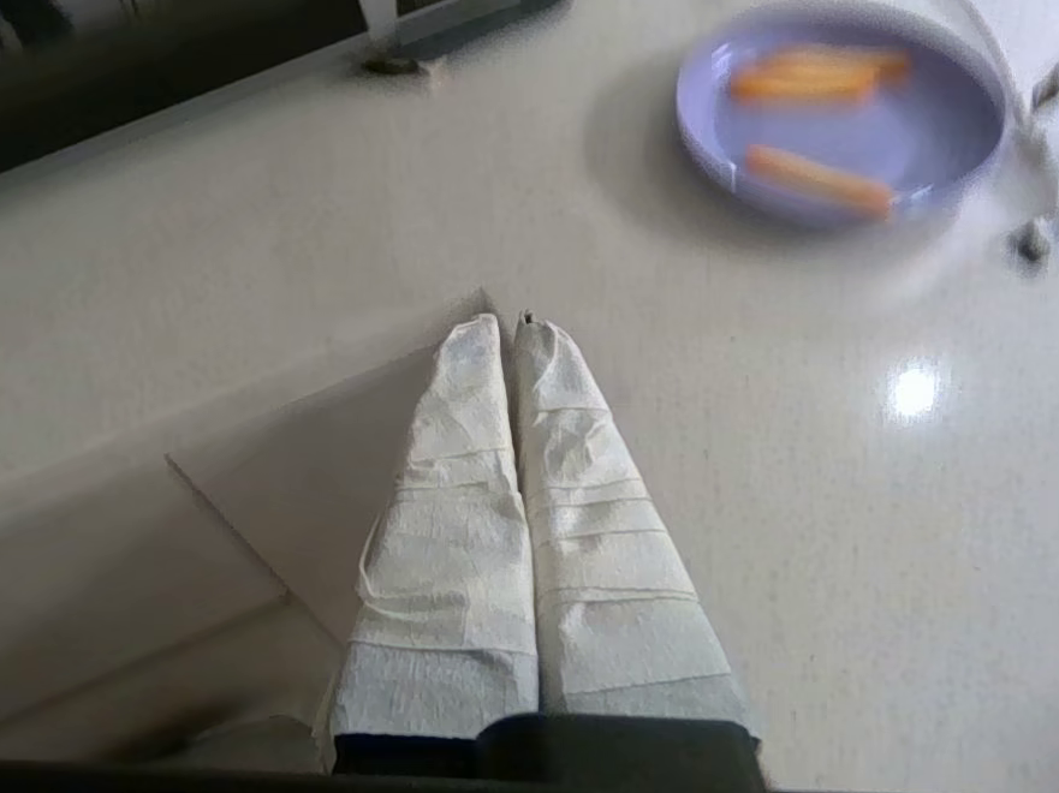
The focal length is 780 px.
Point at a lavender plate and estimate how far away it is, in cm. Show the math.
Pixel: (917, 139)
Edge pixels: (678, 112), (1006, 112)
Size in pixels = 1006 - 678 = 328 px
Real size: about 20.3 cm
Distance from the camera = focal length * real size / size in pixels = 780 * 20.3 / 328 = 48.3 cm
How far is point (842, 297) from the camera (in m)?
0.451
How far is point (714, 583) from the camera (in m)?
0.375
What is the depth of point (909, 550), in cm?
37.3
